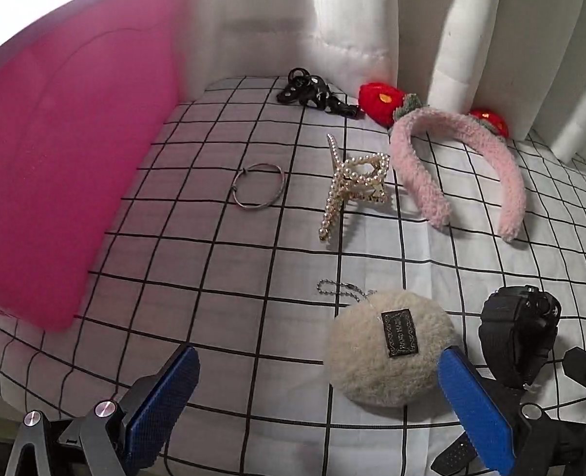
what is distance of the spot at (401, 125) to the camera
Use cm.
Around 25.1 cm.
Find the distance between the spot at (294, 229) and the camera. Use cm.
Around 22.4 cm.
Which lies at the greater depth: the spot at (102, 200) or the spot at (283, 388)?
The spot at (102, 200).
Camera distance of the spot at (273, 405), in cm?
Around 15.4 cm.
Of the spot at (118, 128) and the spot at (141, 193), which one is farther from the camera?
The spot at (141, 193).
